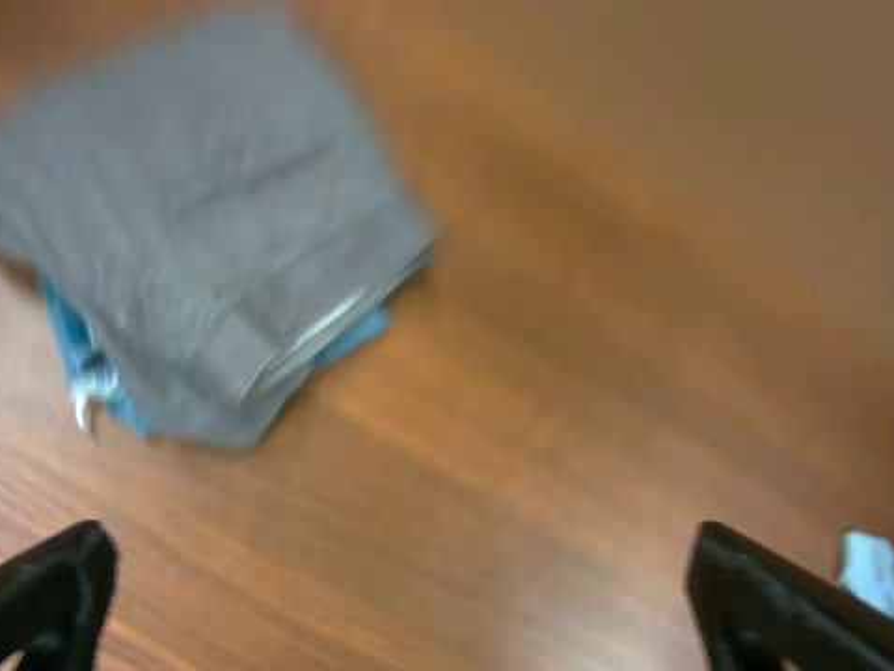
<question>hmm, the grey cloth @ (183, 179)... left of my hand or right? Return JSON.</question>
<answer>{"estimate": "left"}</answer>
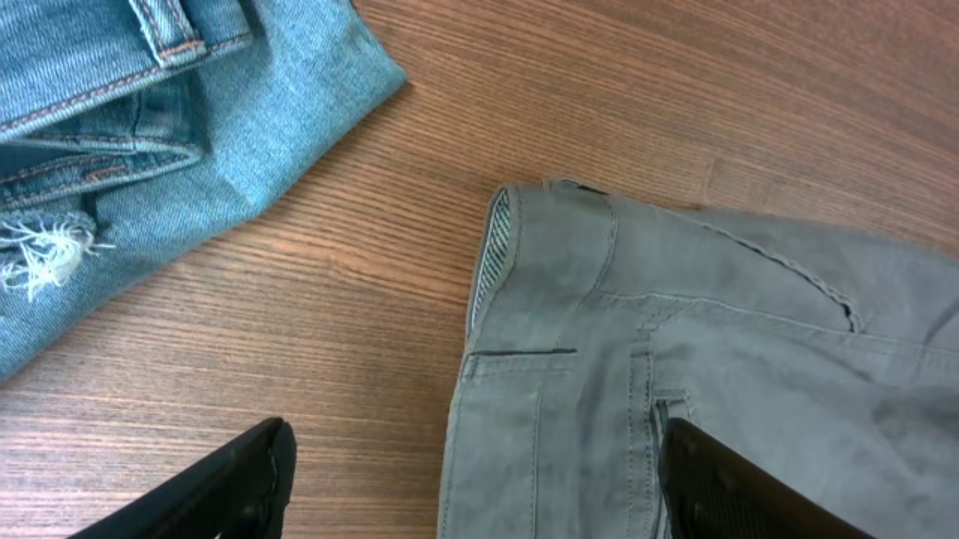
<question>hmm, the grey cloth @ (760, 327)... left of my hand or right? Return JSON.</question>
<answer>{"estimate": "right"}</answer>
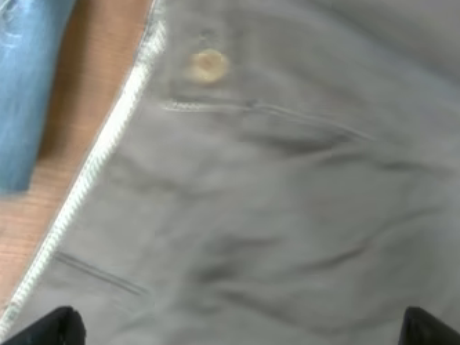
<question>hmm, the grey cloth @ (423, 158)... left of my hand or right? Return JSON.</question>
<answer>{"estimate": "right"}</answer>
